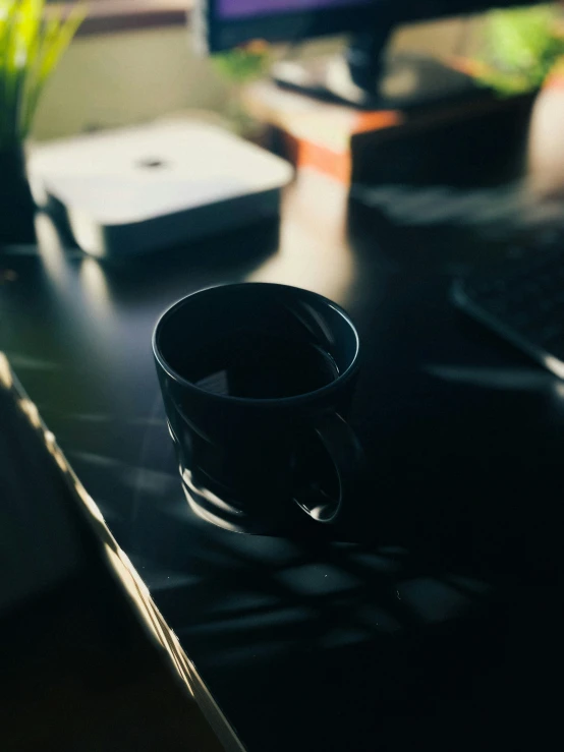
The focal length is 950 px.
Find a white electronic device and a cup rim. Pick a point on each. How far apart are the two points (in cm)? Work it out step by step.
White electronic device: at (156, 185), depth ≈ 73.3 cm
Cup rim: at (256, 400), depth ≈ 42.4 cm
Gap in the image plane ≈ 18.0 cm
Depth gap = 73.3 - 42.4 = 30.9 cm
Distance = sqrt(gap in the image plane^2 + depth gap^2) = sqrt(18.0^2 + 30.9^2) = 35.8 cm
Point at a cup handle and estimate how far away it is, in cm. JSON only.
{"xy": [342, 464], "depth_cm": 41.5}
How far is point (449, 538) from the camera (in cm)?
48.7
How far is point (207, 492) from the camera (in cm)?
48.0
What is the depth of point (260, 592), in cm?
45.8
